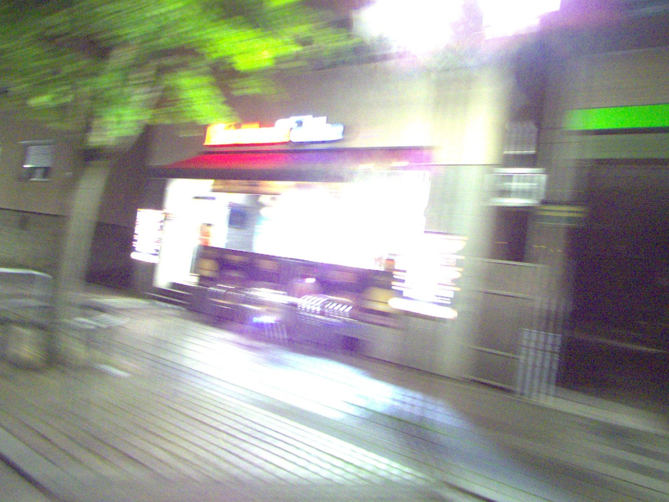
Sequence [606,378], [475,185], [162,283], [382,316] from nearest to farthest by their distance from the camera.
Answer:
[475,185] → [382,316] → [606,378] → [162,283]

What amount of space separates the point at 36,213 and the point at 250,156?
949 centimetres

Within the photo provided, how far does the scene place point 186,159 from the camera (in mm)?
9859

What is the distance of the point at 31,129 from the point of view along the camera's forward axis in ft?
45.2

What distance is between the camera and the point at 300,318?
786 cm

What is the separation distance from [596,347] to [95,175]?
605 inches

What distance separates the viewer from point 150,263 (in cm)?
1018

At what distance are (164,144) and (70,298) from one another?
6.91 m

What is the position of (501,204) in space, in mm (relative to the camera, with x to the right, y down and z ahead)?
(2748, -725, 6897)

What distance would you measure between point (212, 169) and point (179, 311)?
133 inches

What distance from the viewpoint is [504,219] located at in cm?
818

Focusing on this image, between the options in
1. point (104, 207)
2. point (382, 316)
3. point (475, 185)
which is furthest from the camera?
point (104, 207)

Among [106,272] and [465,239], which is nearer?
[465,239]

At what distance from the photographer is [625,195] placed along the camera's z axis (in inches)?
275

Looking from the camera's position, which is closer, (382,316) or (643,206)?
(382,316)

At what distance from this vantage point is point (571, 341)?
14.9 m

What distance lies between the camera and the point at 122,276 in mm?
12941

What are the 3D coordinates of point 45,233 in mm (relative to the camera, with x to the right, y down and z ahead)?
(-9140, -527, 12780)

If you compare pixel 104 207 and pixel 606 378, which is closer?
pixel 606 378

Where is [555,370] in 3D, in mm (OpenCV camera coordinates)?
(4606, 2390, 8689)

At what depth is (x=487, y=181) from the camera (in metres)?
6.47

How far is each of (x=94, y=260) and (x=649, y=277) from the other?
4440 centimetres

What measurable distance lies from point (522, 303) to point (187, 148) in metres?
7.97
